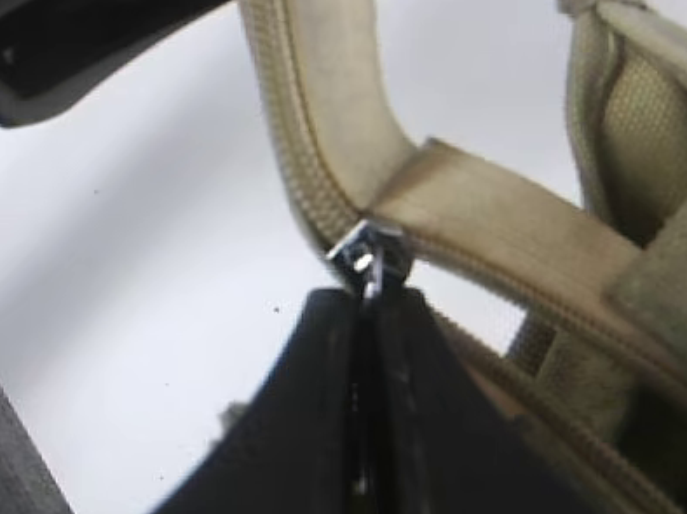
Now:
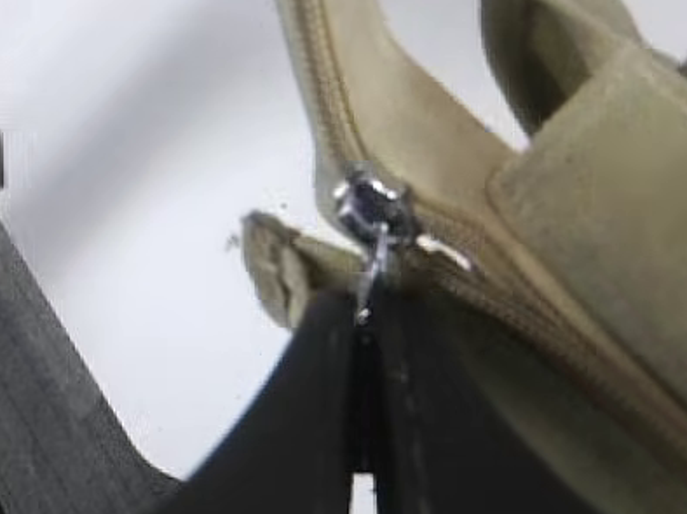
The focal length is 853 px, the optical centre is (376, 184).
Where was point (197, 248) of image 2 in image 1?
[180, 353]
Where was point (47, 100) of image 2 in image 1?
[16, 194]
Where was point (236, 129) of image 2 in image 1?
[221, 223]
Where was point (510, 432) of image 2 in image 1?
on the gripper
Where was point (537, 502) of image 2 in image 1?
on the gripper
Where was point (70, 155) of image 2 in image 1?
[40, 254]
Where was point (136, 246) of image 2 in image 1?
[113, 352]
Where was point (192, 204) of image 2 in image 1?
[174, 305]
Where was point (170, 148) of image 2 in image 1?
[149, 245]
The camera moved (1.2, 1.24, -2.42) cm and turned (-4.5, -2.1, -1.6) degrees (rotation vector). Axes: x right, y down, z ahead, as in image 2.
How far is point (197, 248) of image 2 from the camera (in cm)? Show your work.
Match in image 1: (180, 353)
Lens distortion: small
With the camera's turn undone = (180, 353) rotated by (4.5, 2.1, 1.6) degrees = (211, 278)
Disparity in y = 278 - 248 = 30 px
Pixels from centre = 278 - 184 = 94 px
Depth = (focal length · move down - pixels from centre · move ahead) / disparity = (853 · 1.24 - 94 · (-2.42)) / 30 = (1057.72 - (-227.48)) / 30 = 1285.2 / 30 = 42.8 cm
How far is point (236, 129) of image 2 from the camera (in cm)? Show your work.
Match in image 1: (221, 223)
Lens distortion: small
With the camera's turn undone = (221, 223) rotated by (4.5, 2.1, 1.6) degrees = (253, 152)
Disparity in y = 152 - 129 = 23 px
Pixels from centre = 152 - 184 = -32 px
Depth = (focal length · move down - pixels from centre · move ahead) / disparity = (853 · 1.24 - (-32) · (-2.42)) / 23 = (1057.72 - 77.44) / 23 = 980.28 / 23 = 42.6 cm
